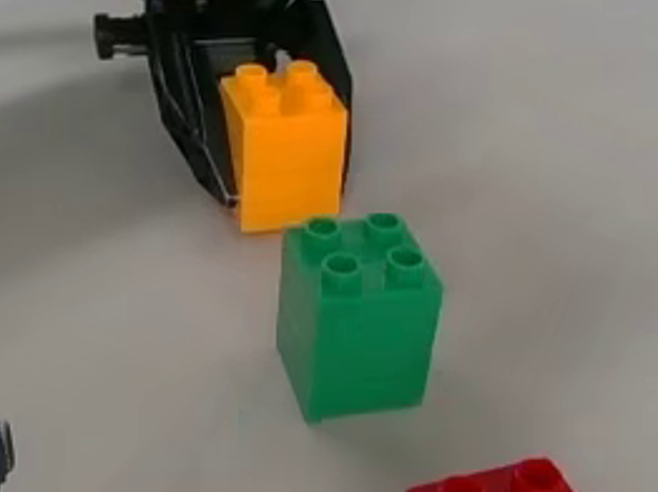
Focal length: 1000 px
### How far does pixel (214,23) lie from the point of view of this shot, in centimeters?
33 cm

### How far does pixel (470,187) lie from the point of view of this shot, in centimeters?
34 cm

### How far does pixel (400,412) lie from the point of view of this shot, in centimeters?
25 cm

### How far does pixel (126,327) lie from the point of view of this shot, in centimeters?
26 cm

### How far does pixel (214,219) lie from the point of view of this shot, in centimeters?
31 cm

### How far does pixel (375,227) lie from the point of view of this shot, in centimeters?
24 cm

